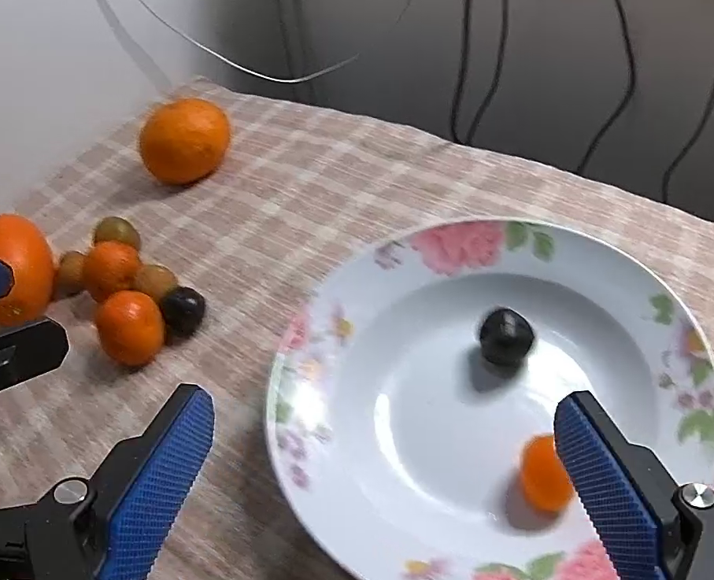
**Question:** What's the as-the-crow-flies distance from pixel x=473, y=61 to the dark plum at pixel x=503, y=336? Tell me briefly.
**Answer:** It comes to 0.338 metres.

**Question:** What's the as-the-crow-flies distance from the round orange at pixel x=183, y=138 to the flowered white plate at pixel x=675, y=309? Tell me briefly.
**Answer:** It comes to 0.316 metres.

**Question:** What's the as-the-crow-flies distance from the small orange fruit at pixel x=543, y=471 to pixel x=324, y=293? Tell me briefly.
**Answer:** It comes to 0.116 metres.

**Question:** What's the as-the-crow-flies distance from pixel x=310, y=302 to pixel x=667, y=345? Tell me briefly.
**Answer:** It comes to 0.155 metres.

